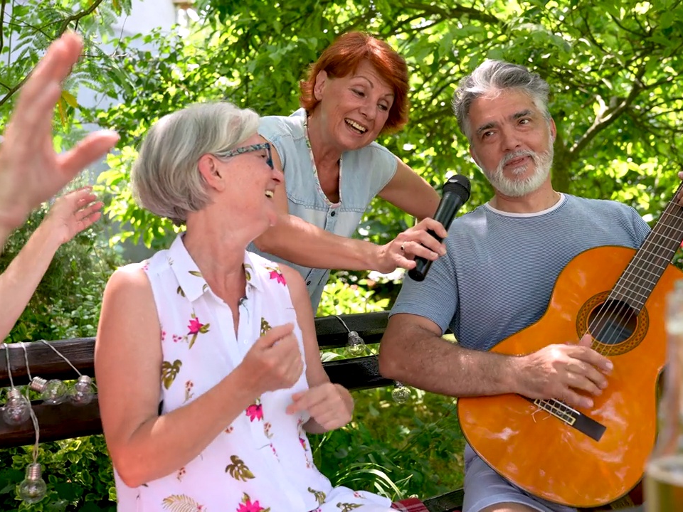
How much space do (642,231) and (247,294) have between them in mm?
1464

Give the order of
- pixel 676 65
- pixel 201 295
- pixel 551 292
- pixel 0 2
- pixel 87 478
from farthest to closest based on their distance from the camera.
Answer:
1. pixel 676 65
2. pixel 0 2
3. pixel 87 478
4. pixel 551 292
5. pixel 201 295

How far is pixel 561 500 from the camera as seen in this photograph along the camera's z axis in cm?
243

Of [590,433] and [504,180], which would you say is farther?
[504,180]

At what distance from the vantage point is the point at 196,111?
2.25 meters

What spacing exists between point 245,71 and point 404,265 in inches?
106

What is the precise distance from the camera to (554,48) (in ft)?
13.1

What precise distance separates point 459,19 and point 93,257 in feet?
10.4

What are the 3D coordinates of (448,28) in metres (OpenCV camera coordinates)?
(0.49, -1.05, 3.99)

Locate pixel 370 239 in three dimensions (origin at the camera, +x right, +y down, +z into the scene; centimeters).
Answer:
(22, -13, 669)

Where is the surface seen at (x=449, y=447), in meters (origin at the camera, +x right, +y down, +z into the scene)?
(0.50, 0.88, 3.98)

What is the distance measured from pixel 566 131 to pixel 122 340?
10.7 feet

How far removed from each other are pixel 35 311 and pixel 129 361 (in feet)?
11.8

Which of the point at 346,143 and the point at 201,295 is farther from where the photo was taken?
the point at 346,143

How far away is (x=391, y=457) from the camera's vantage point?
12.6 ft

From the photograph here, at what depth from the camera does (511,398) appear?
2.56 metres

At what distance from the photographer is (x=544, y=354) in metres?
2.52

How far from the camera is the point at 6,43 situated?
6185 millimetres

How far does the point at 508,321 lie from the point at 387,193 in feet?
2.99

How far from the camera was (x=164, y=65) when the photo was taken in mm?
5356

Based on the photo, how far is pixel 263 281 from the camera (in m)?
2.33

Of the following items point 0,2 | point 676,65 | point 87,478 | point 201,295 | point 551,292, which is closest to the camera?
point 201,295

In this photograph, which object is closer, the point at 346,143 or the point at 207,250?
the point at 207,250
